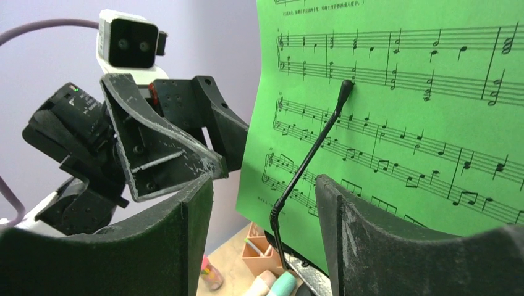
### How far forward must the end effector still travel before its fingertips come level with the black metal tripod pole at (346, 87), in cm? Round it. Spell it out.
four centimetres

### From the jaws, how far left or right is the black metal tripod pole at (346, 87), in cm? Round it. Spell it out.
five centimetres right

